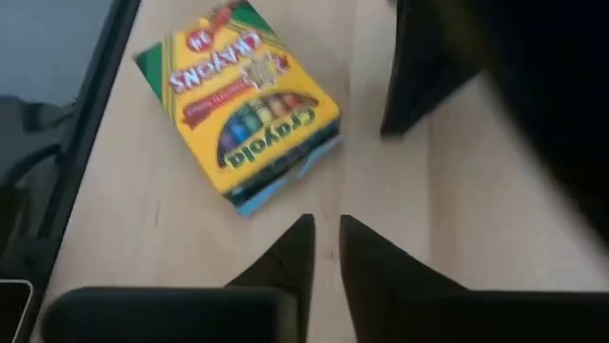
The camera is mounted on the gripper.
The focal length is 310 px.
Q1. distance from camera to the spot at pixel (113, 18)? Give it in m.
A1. 0.214

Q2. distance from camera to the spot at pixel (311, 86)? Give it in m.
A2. 0.160

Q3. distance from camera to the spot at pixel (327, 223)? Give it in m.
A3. 0.166

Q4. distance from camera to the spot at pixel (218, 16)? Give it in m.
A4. 0.174

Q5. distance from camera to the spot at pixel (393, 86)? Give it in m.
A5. 0.148

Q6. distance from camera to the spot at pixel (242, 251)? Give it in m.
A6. 0.163

